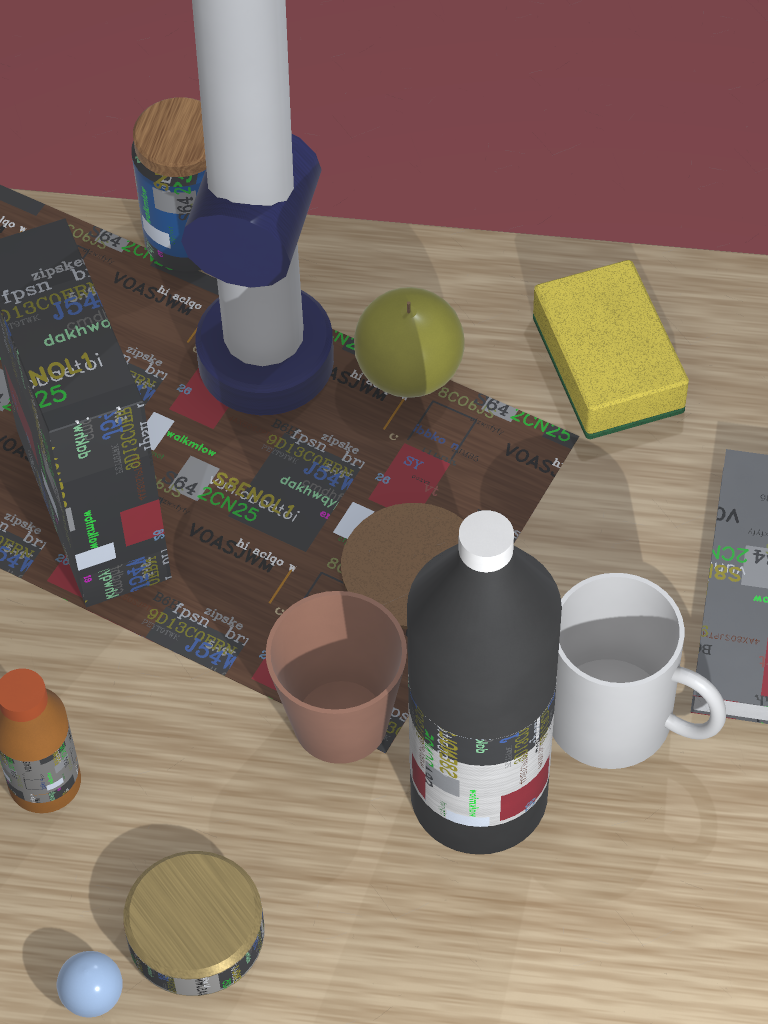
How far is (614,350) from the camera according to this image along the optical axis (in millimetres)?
1886

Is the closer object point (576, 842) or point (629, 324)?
point (576, 842)

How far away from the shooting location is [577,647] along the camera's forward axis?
1.769 meters

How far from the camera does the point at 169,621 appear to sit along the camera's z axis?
1.819 meters

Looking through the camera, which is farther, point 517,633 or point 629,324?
point 629,324

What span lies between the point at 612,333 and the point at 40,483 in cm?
40.7

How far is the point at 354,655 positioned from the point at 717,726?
0.238 meters

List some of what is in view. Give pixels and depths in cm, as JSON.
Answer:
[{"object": "bottle", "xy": [482, 688], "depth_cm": 154.2}, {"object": "box", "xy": [79, 415], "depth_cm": 165.6}]

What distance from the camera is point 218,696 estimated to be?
5.869 ft

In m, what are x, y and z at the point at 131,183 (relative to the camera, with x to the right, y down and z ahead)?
(-0.262, -0.341, 2.835)

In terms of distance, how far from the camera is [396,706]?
1.782 m

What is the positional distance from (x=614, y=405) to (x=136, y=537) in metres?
0.342

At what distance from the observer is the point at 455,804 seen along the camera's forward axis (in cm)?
167.1

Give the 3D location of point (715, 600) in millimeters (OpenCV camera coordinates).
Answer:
(218, 58, 1794)

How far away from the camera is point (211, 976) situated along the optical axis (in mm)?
1651

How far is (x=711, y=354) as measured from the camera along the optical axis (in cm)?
193.0

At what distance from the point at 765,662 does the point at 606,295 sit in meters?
0.301
